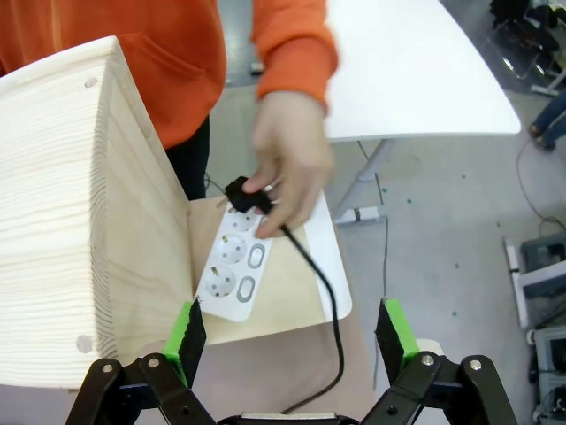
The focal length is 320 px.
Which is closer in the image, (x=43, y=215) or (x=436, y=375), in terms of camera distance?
(x=436, y=375)

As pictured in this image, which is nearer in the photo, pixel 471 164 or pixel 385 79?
pixel 385 79

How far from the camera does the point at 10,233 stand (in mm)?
121

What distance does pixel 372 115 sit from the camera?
0.60 meters

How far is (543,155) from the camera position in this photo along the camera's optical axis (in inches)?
73.14

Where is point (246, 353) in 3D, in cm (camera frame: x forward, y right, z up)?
(42.7, -5.3, -19.1)

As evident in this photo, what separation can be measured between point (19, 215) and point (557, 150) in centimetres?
303.9

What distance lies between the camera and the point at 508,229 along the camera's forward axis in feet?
5.19

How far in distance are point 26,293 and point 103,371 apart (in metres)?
0.07

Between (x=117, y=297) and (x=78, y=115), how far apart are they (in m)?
0.10

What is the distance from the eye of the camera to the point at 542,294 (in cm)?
135.9

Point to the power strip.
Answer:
(234, 266)

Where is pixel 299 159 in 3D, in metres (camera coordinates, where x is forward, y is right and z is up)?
(0.300, 0.015, 0.056)

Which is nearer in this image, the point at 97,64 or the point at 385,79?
the point at 97,64

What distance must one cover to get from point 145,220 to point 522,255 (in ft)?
6.62

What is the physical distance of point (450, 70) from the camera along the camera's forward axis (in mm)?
694

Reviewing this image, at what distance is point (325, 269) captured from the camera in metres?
0.43

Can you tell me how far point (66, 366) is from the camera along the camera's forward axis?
0.346ft
